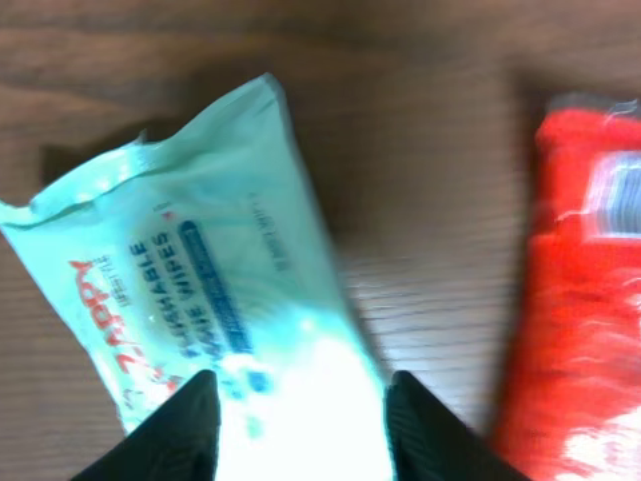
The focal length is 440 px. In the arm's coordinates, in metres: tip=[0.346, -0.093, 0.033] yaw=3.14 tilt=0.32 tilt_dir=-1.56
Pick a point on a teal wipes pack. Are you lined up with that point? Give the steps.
Teal wipes pack: pixel (171, 246)
Going straight down, the gripper lands at: (295, 361)
Offset right in the image ≈ -0.030 m
Offset up in the image ≈ 0.030 m
Image right, in the arm's axes = (cos(yaw), sin(yaw)) = (cos(3.14), sin(3.14)) = (-1.000, 0.002)
Image up, in the arm's axes = (-sin(yaw), cos(yaw)) = (-0.002, -1.000)
Move = offset right × image right + offset up × image up = -0.030 × (-1.000, 0.002) + 0.030 × (-0.002, -1.000) = (0.030, -0.030) m
Goal = tip + move = (0.346, -0.093) + (0.030, -0.030) = (0.376, -0.123) m
Length of the move = √(0.030² + (-0.030)²) = 0.042 m
Lined up (within 0.02 m)? 0.042 ≥ 0.02, so no
